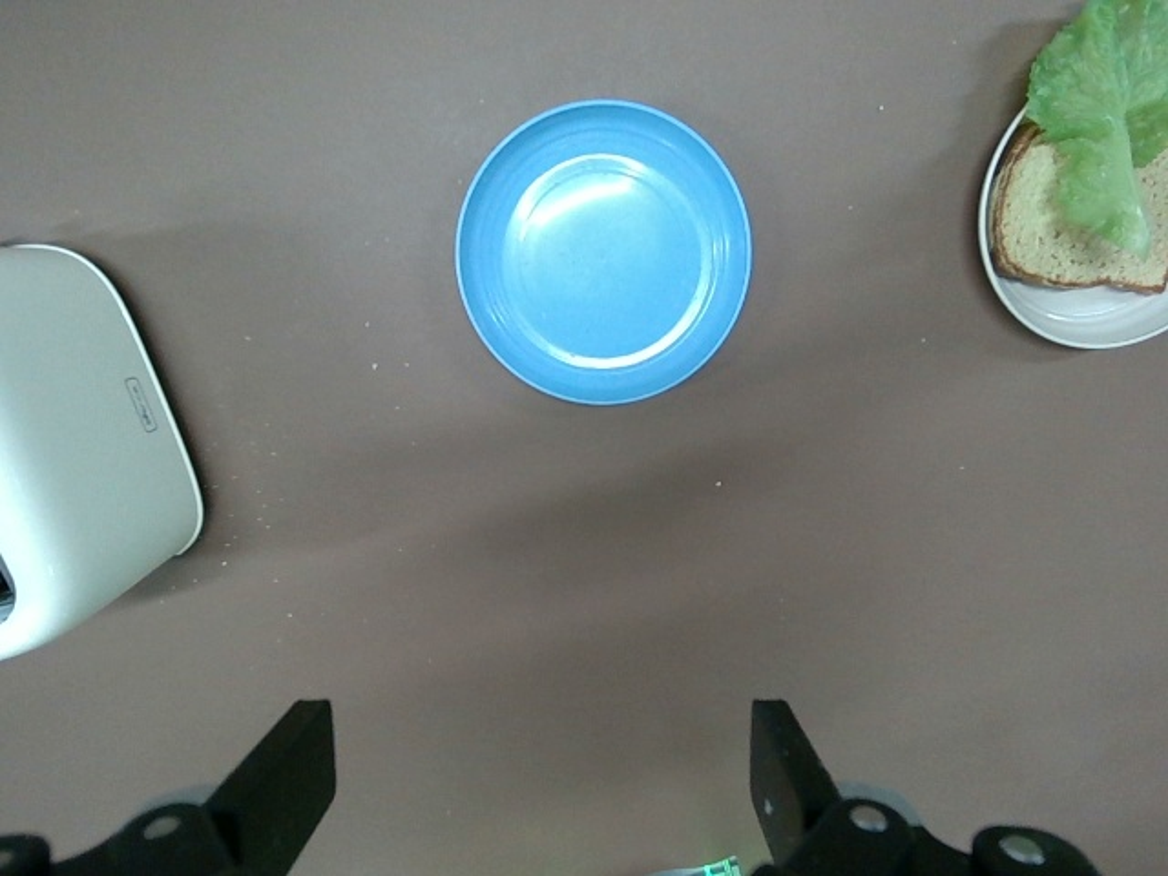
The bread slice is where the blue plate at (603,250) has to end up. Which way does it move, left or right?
right
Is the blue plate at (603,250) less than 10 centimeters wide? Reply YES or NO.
NO
